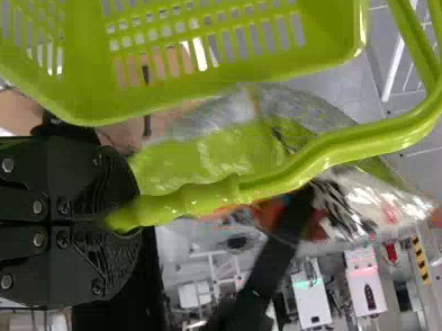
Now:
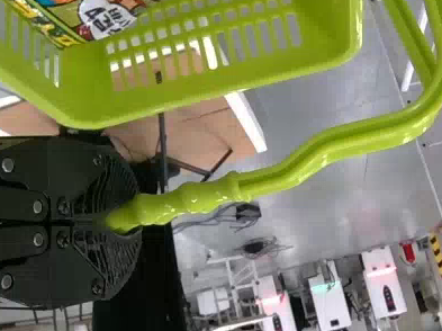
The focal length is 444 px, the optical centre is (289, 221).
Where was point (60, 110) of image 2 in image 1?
moved
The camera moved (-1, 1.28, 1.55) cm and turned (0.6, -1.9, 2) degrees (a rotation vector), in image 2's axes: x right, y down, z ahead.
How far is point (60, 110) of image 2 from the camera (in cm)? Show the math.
In image 1: it moved, so can't triangulate
Depth ≈ 36.3 cm
